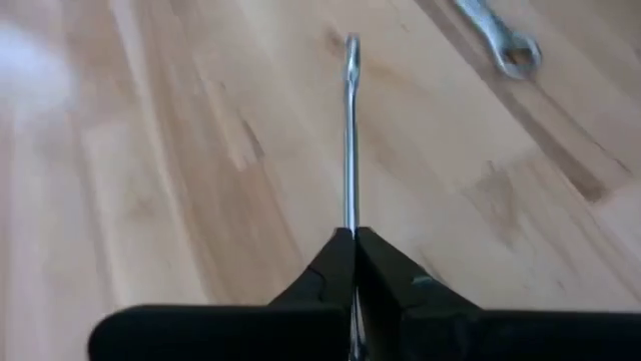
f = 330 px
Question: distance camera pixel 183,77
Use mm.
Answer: approx. 208 mm

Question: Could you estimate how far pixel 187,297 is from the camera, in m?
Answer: approx. 0.162 m

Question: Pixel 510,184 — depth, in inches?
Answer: approx. 5.7 in

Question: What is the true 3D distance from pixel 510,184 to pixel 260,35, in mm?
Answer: approx. 166 mm

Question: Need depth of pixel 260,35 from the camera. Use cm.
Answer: approx. 20.4 cm

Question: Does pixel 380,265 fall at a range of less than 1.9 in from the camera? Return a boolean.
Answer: false

